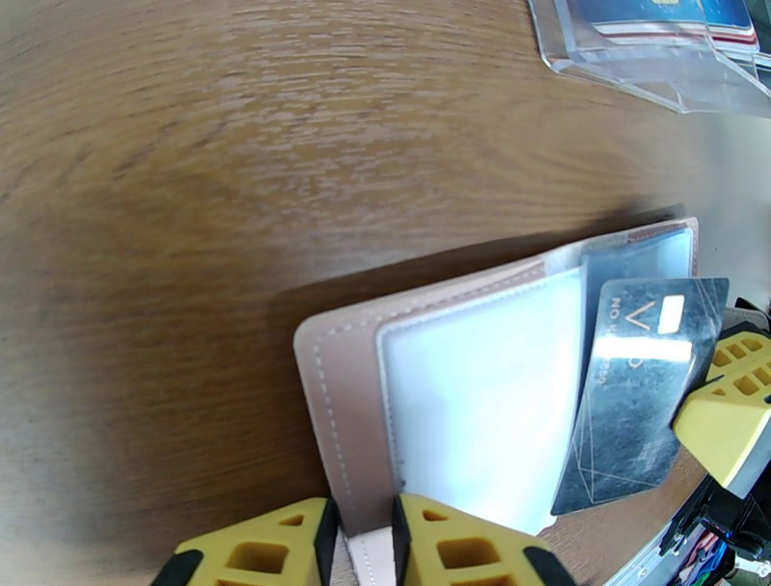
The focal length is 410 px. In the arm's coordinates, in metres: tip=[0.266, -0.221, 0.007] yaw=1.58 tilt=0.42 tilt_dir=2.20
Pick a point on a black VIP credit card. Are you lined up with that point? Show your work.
Black VIP credit card: pixel (656, 332)
Spot straight below the gripper: (378, 503)
Gap right in the image ≈ 0.079 m
Gap up in the image ≈ 0.038 m
Image right, in the arm's axes = (cos(yaw), sin(yaw)) = (cos(1.58), sin(1.58)) = (-0.009, 1.000)
Image up, in the arm's axes = (-sin(yaw), cos(yaw)) = (-1.000, -0.009)
Move = gap right × image right + gap up × image up = 0.079 × (-0.009, 1.000) + 0.038 × (-1.000, -0.009) = (-0.039, 0.079) m
New position = tip + move = (0.266, -0.221) + (-0.039, 0.079) = (0.227, -0.142) m
Length of the move = √((-0.039)² + 0.079²) = 0.088 m
Lined up (within 0.02 m)? 0.088 ≥ 0.02, so no
